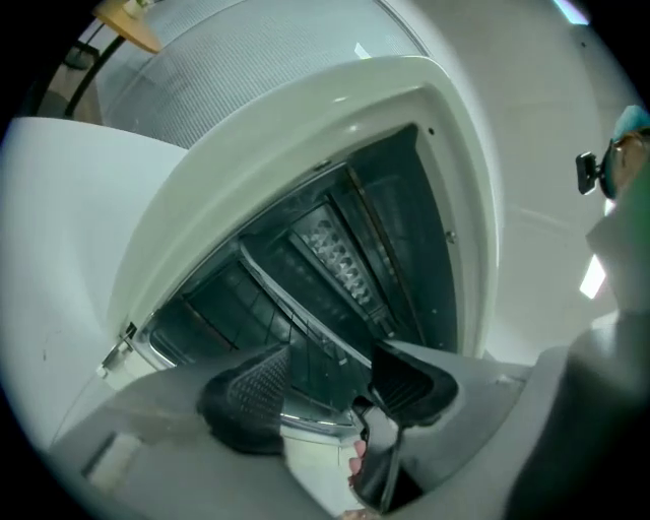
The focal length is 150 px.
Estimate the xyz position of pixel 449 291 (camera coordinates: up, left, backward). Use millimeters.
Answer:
(-20, -84, -90)

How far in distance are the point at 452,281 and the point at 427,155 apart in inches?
2.97

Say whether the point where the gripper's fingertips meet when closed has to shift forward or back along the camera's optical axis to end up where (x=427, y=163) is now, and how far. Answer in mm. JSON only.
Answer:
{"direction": "back", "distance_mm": 56}

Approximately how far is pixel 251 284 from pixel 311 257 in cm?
12.6

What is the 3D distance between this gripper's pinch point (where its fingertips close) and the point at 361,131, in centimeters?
12.0

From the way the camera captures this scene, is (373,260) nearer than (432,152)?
No

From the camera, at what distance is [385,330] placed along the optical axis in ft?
1.111

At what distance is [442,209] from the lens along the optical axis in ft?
0.205

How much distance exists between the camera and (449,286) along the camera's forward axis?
0.088 m

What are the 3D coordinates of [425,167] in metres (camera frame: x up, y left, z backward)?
(0.043, -0.043, -0.056)

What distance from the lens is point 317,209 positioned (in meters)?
0.272

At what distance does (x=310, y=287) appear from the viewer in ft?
1.030

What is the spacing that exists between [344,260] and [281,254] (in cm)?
12.7

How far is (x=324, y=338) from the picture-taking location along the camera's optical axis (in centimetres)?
35.4

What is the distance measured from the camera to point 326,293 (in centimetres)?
32.9

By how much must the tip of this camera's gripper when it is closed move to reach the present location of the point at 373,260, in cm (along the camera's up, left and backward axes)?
(5.7, -7.1, -15.8)

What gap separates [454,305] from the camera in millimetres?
90

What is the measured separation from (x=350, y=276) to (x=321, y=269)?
0.067 meters

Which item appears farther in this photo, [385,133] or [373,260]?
[373,260]

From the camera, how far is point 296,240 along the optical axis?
0.937ft

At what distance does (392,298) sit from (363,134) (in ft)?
0.989

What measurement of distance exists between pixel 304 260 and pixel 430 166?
266 millimetres

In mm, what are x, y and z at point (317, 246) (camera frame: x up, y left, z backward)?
(32, 23, -297)
